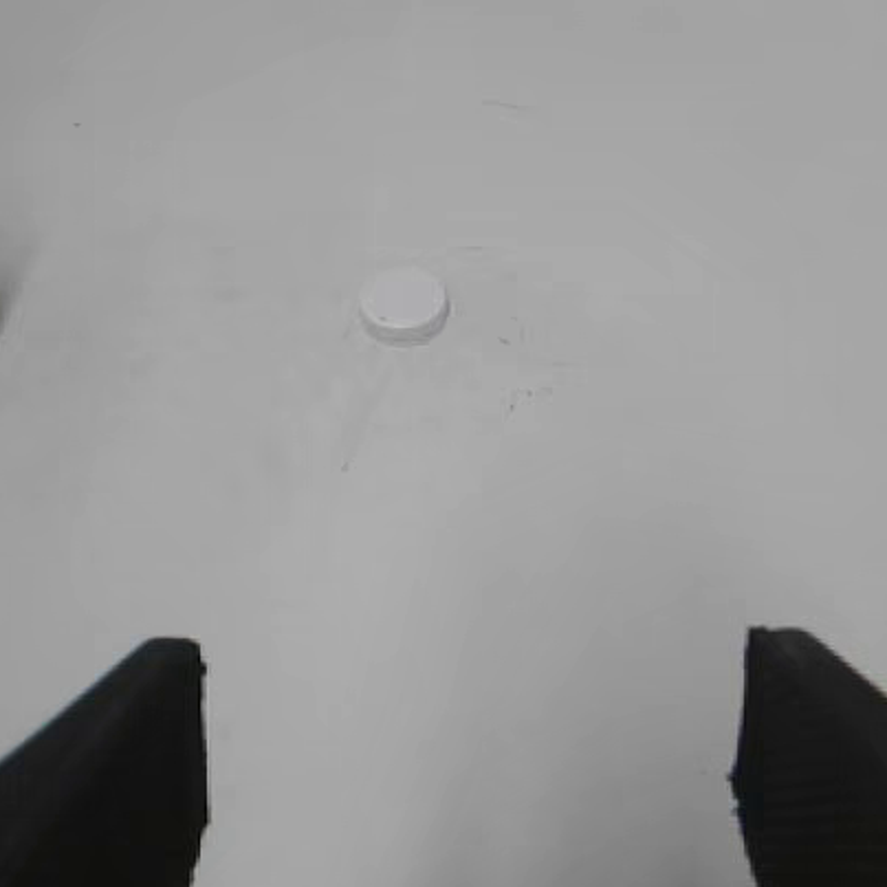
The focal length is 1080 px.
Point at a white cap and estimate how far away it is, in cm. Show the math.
Pixel: (406, 298)
Opposite edges: (359, 304), (447, 304)
Size in the image = 447 - 359 = 88 px
Actual size ~ 3.9 cm
Distance from the camera = focal length * actual size / size in the image = 1080 * 3.9 / 88 = 47.9 cm
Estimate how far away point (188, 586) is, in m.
0.402
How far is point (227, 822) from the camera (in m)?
0.350
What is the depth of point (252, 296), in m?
0.495
